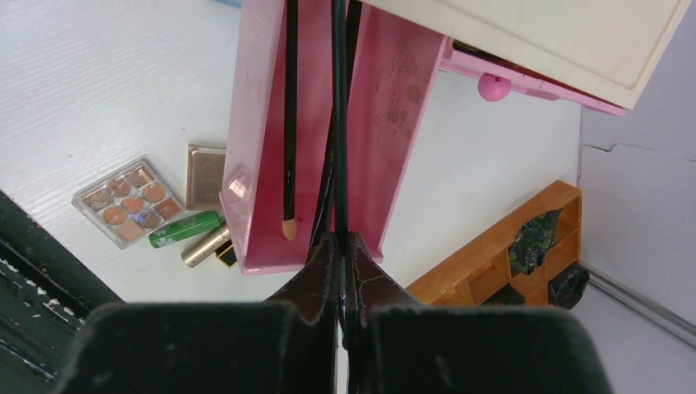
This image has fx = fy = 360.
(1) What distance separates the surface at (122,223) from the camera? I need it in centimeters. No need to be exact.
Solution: 34 cm
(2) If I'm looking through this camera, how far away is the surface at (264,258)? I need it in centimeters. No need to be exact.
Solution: 16 cm
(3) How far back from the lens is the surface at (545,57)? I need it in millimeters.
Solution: 169 mm
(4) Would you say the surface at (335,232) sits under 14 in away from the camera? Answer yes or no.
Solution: yes
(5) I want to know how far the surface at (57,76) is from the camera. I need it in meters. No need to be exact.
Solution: 0.28 m
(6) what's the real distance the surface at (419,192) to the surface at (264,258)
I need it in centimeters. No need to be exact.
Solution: 37 cm
